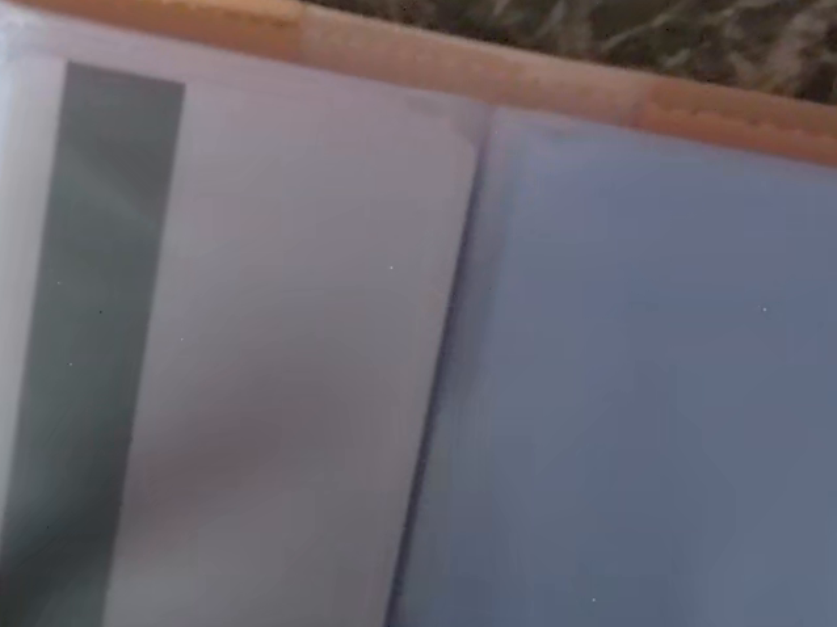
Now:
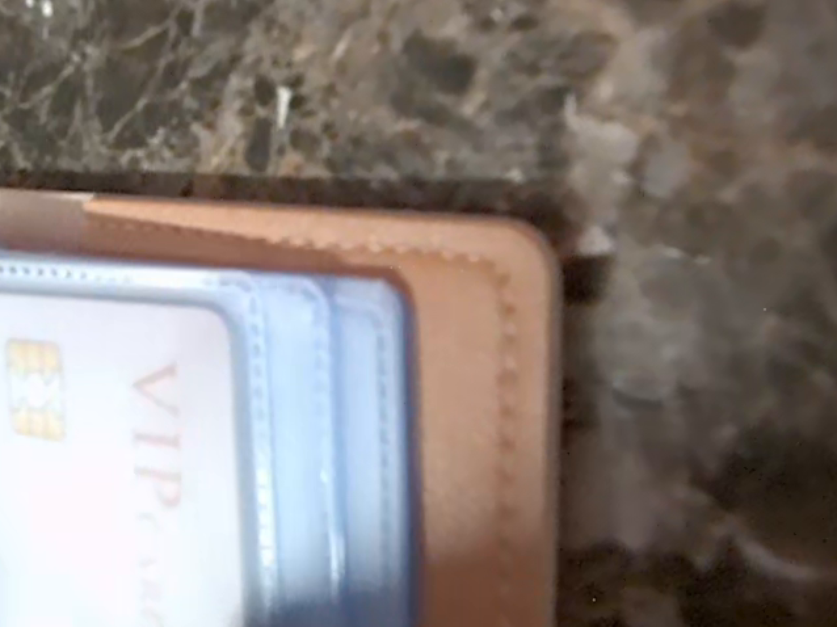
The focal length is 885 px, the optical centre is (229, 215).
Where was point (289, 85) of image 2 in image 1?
out of view
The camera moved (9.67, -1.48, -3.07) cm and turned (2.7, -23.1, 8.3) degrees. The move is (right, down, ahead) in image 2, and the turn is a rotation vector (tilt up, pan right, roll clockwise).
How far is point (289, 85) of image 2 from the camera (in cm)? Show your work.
Same point in image 1: out of view, so can't triangulate
Depth by eye ≈ 9.6 cm
